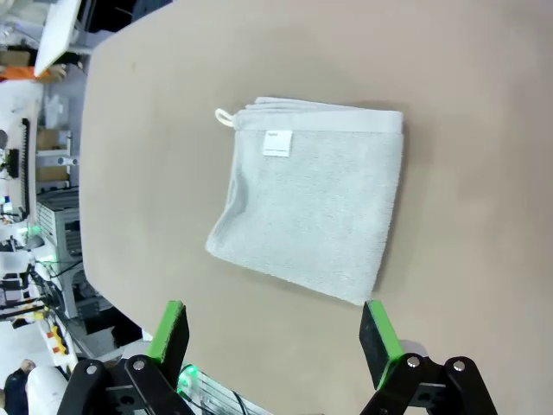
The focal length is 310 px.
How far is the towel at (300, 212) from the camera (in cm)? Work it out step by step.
Real size ≈ 18.1 cm
Edge pixels: (292, 282), (313, 102)
Size in pixels = √((313 - 292)² + (282 - 102)²) = 181 px
Depth = focal length × real size / size in pixels = 310 × 18.1 / 181 = 31.0 cm
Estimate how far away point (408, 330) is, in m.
0.267
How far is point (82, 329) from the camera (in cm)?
152.9
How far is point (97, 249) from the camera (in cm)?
63.9
